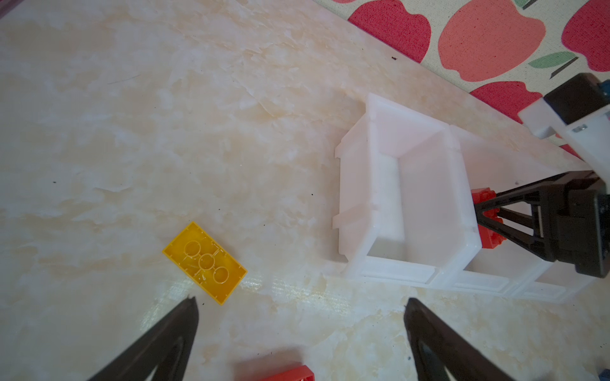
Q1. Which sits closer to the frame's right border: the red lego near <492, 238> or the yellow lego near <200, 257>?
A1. The red lego.

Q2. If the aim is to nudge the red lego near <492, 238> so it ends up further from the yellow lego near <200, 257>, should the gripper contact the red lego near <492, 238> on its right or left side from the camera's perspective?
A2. Left.

